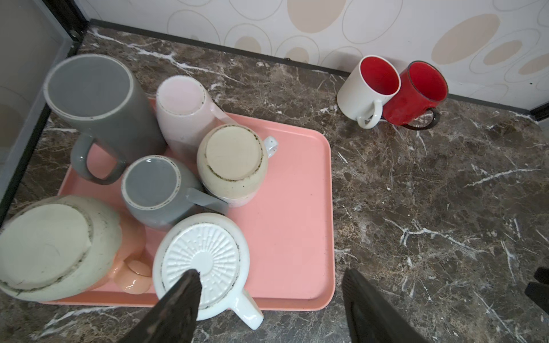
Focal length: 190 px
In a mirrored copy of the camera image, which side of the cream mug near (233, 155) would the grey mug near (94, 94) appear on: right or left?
Right

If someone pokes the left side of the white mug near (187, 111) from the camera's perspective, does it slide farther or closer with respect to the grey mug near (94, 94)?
Farther

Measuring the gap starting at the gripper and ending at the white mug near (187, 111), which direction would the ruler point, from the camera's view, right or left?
Left

